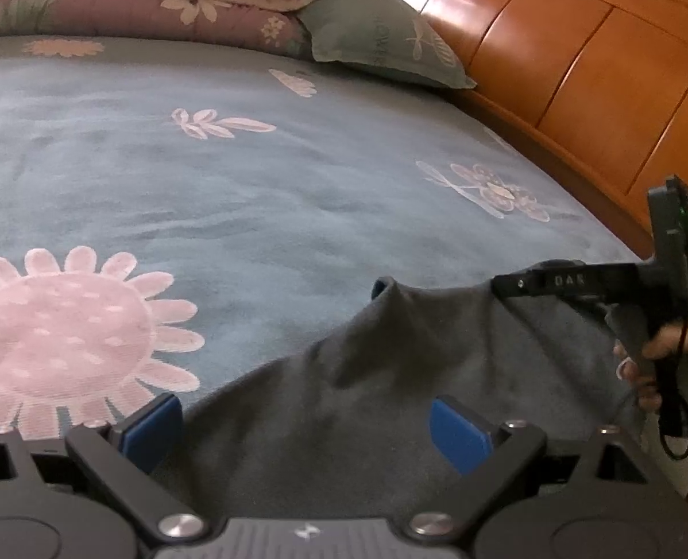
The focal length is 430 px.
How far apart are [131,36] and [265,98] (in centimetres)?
39.2

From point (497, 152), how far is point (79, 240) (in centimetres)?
76.5

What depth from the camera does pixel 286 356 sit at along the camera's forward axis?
0.20m

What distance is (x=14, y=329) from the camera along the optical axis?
6.31 inches

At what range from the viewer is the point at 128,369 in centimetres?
17.4

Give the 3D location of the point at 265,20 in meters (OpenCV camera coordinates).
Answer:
(-0.155, -0.554, 0.781)

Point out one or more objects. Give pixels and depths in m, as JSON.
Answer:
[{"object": "blue-grey flowered bedspread", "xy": [139, 187], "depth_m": 0.287}, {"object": "dark grey soft fabric garment", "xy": [398, 371], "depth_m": 0.224}, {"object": "green pillow", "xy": [381, 44], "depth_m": 0.820}]

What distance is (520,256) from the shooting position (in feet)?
1.41

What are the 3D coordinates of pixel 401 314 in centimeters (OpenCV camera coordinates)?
(3.3, 2.0, 24.4)

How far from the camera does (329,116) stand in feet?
1.84

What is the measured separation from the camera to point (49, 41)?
0.52m

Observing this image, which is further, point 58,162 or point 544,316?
point 544,316

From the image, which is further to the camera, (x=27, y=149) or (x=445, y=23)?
(x=445, y=23)

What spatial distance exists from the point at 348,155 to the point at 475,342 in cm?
27.6

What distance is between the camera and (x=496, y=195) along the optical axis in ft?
1.86

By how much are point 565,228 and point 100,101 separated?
64.0 cm

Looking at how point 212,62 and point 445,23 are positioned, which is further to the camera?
point 445,23

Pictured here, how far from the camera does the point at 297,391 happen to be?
0.19 metres
